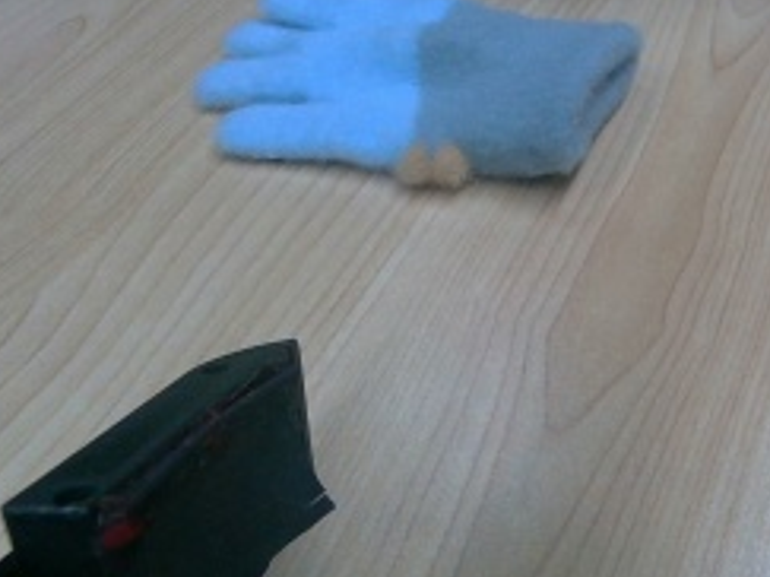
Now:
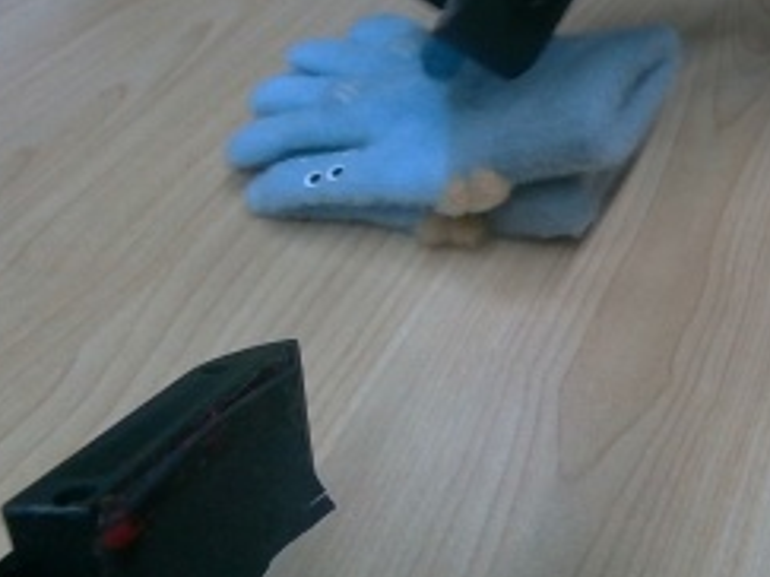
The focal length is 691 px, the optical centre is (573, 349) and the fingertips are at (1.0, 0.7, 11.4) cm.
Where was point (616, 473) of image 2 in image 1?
[606, 425]
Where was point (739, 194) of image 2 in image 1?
[737, 139]
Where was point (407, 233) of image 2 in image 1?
[387, 173]
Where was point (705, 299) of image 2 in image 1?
[700, 246]
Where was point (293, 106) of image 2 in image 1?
[263, 52]
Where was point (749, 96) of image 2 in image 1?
[747, 38]
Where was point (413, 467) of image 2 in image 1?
[393, 418]
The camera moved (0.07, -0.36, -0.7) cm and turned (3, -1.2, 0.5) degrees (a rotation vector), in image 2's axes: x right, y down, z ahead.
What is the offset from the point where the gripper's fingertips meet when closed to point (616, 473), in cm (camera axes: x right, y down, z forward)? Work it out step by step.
Same point in image 1: (606, 425)
Lens distortion: small, but the point shifts too little to triangulate reliably
Estimated depth ≈ 14.1 cm
Right of the camera = (x - centre x) × depth / focal length = (616 - 573) × 14.1 / 691 = 0.9 cm
Down from the camera = (y - centre y) × depth / focal length = (473 - 349) × 14.1 / 691 = 2.5 cm
From the fingertips = (right, down, depth) - fingertips = (0.9, 2.5, 14.1) - (1.0, 0.7, 11.4) = (-0.1, 1.8, 2.7) cm
Between the fingers? no
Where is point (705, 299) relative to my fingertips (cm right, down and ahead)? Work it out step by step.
Same point in image 1: (700, 246)
Lens distortion: small
With the camera's turn undone = (700, 246) rotated by (-3, 1.2, -0.5) degrees = (713, 281)
Disparity in y = 281 - 299 = -18 px
Pixels from centre = 281 - 349 = -68 px
Depth = (focal length × move down - pixels from centre × move ahead) / disparity = (691 × (-0.36) - (-68) × (-0.7)) / (-18) = (-248.76 - 47.6) / (-18) = -296.36 / (-18) = 16.5 cm
Right of the camera = (x - centre x) × depth / focal length = (705 - 573) × 16.5 / 691 = 3.2 cm
Down from the camera = (y - centre y) × depth / focal length = (299 - 349) × 16.5 / 691 = -1.2 cm
From the fingertips = (right, down, depth) - fingertips = (3.2, -1.2, 16.5) - (1.0, 0.7, 11.4) = (2.2, -1.9, 5.1) cm
Between the fingers? no
